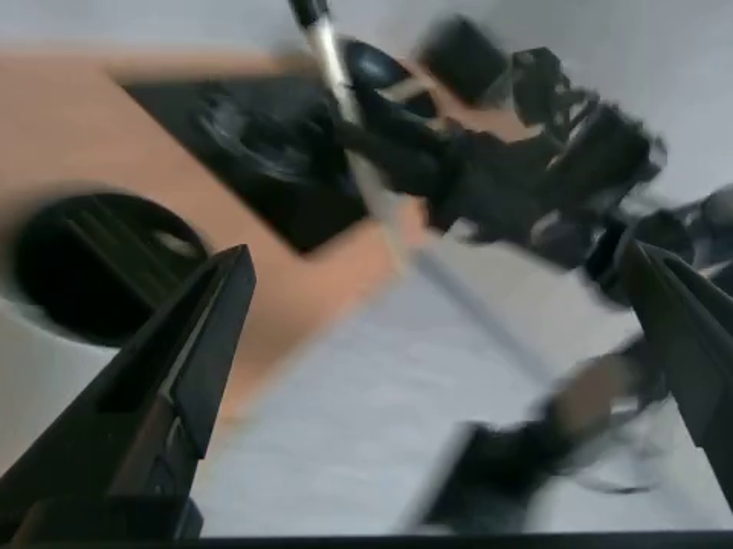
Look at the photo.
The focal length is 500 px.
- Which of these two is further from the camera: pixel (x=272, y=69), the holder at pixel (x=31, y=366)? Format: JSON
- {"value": "pixel (x=272, y=69)"}
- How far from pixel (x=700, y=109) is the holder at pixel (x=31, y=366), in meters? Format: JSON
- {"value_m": 1.889}
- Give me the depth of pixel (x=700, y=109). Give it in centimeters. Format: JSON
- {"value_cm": 154.9}
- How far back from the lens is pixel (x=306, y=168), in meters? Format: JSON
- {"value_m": 0.956}
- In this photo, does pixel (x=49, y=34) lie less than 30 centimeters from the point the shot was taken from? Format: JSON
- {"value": false}
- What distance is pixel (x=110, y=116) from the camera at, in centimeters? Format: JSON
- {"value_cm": 72.8}
